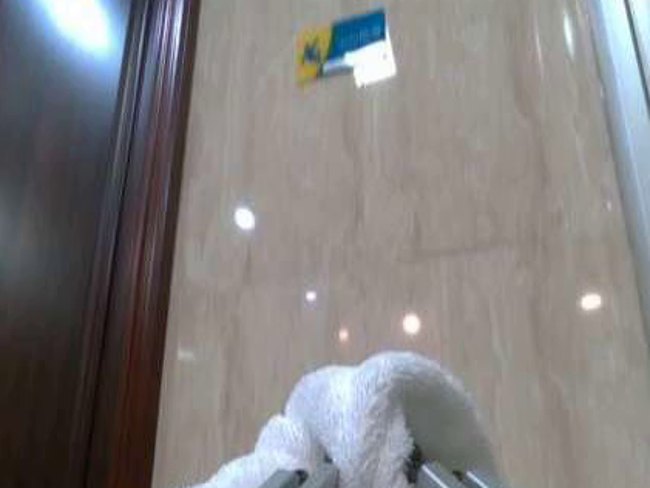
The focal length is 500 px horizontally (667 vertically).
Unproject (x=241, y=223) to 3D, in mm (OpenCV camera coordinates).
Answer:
(-134, -24, 829)

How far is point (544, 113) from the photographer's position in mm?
700

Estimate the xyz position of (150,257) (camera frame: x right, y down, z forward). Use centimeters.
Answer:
(-28.6, 1.8, 83.9)

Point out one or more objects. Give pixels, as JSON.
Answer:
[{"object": "towel", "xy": [382, 400]}]

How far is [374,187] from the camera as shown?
0.760 meters

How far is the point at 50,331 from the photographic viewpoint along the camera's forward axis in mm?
948

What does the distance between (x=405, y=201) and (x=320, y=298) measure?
0.164 m

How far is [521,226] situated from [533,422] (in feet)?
0.641

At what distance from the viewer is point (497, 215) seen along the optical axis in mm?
674

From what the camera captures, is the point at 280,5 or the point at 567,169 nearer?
the point at 567,169

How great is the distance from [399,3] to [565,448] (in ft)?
1.943

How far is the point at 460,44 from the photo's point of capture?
79.0cm

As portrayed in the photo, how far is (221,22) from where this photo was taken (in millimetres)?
1017

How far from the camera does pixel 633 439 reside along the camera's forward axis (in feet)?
1.748

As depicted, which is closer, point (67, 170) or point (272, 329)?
point (272, 329)

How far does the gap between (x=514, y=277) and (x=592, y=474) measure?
199 mm

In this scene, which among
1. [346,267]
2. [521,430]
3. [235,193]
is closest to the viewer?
[521,430]

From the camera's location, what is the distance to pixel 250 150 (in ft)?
2.874
